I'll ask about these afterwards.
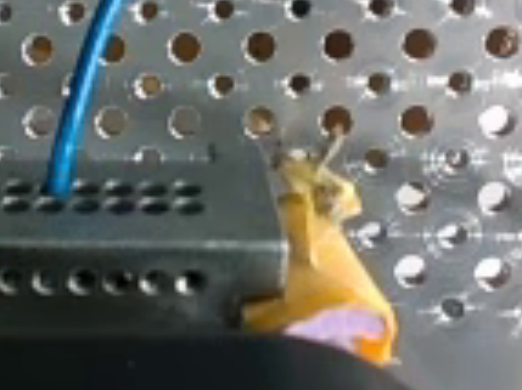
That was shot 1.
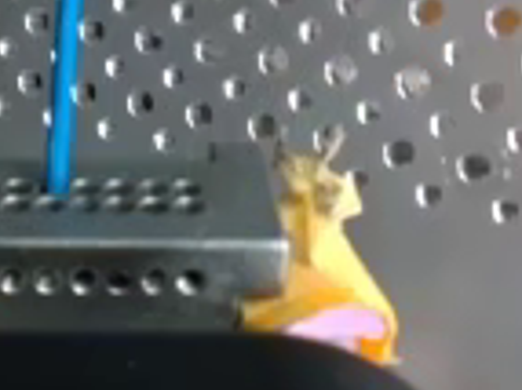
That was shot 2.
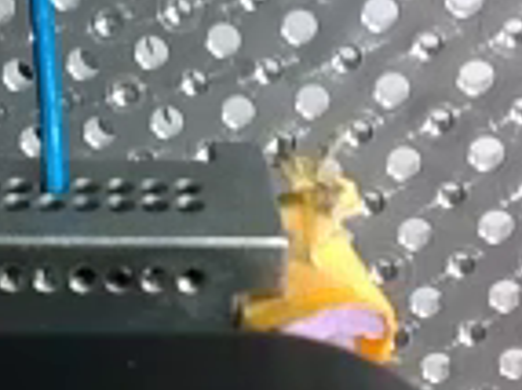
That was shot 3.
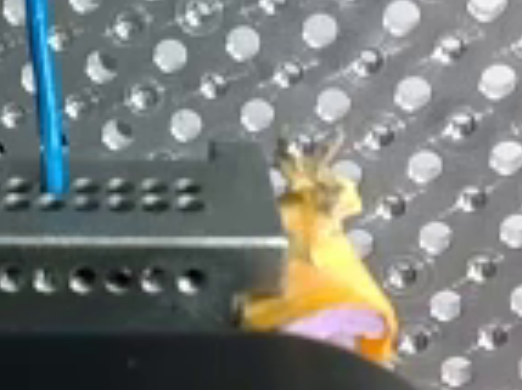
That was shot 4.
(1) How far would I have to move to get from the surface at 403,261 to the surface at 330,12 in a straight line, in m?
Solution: Roughly 0.071 meters
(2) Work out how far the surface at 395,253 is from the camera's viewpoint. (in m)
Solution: Roughly 0.307 meters
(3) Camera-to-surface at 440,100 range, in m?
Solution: Roughly 0.289 meters
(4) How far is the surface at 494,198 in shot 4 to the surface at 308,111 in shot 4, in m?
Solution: Roughly 0.052 meters
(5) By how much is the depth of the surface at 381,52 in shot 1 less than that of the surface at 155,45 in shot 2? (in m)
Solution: 0.045 meters
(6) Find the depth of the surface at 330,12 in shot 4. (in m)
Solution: Roughly 0.285 meters
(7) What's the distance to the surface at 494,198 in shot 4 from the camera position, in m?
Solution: Roughly 0.297 meters
